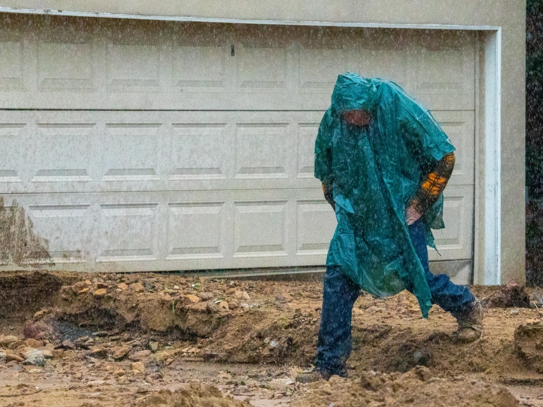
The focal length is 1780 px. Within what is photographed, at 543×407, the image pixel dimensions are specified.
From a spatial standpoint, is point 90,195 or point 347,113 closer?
point 347,113

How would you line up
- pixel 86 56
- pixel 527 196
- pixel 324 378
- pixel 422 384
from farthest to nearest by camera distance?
pixel 527 196 > pixel 86 56 > pixel 324 378 > pixel 422 384

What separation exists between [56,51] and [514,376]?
5630 millimetres

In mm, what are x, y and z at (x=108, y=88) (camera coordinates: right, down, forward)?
(-1363, -957, 14839)

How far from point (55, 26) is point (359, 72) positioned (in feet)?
9.64

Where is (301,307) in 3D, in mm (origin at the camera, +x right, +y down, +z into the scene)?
(227, 788, 13493)

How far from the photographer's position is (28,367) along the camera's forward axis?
11650mm

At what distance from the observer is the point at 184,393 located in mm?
7561

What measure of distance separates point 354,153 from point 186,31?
5.14 meters

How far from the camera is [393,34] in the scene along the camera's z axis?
15957mm

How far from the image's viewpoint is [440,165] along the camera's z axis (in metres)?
10.1

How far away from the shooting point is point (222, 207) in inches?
608

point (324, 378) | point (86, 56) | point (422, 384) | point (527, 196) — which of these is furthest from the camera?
point (527, 196)

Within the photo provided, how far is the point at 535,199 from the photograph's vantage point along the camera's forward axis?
18.3 meters

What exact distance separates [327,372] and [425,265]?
35.2 inches

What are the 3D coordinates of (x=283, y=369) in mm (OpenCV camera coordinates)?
(77, 1090, 11680)

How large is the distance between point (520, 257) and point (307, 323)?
14.9 ft

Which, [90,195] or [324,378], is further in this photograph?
[90,195]

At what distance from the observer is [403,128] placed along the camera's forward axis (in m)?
10.2

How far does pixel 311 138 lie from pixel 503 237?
6.50ft

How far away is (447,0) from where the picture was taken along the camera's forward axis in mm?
15647

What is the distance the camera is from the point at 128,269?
1510 centimetres

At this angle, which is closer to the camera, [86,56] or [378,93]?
[378,93]
